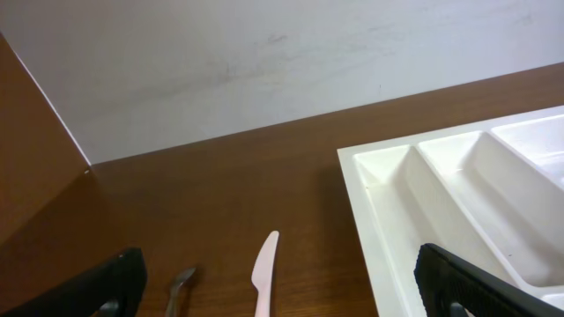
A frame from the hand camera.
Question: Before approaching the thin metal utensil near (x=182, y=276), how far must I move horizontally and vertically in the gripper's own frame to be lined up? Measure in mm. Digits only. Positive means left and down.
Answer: +109, +179

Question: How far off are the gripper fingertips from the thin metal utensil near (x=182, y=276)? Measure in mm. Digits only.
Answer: 258

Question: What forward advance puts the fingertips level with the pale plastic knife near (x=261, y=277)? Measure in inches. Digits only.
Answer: 5.4

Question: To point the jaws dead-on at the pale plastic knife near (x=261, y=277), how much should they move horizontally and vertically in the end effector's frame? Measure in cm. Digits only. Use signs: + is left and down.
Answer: +2.2, +16.4

